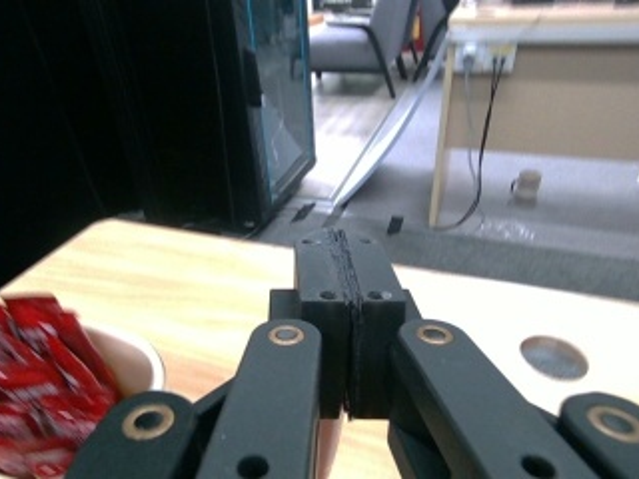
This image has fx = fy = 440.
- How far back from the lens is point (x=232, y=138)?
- 141.8 centimetres
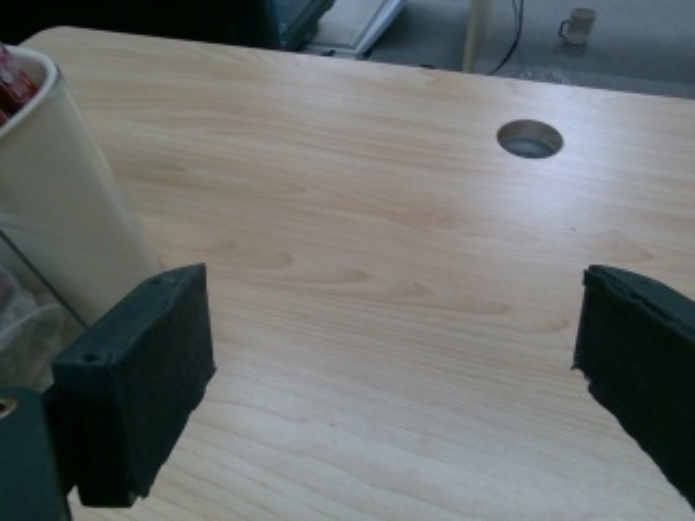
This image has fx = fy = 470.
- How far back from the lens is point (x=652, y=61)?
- 163.9 centimetres
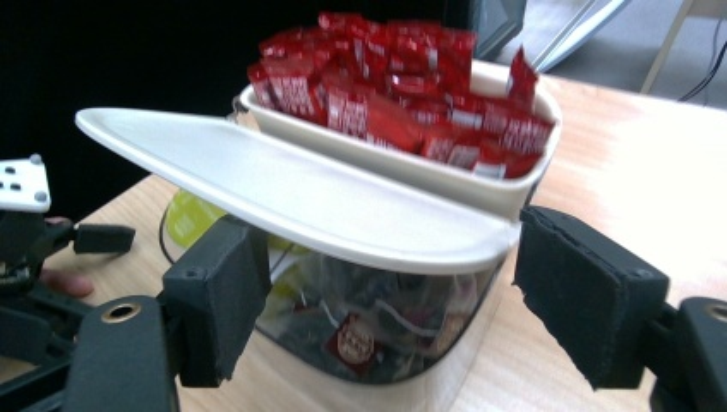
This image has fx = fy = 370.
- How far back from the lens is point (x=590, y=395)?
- 20.4 centimetres
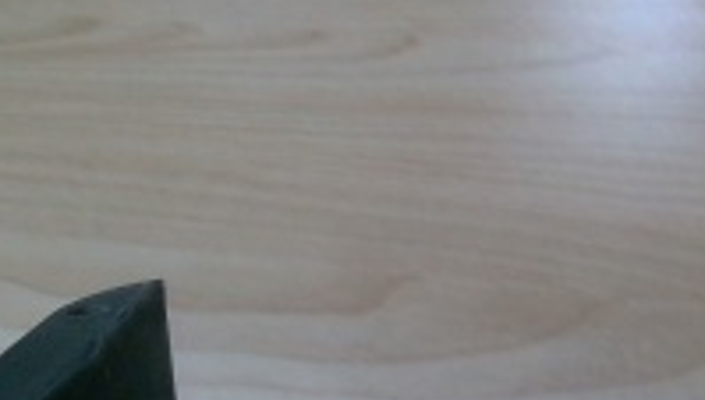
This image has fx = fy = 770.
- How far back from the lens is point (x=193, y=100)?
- 26.3 centimetres
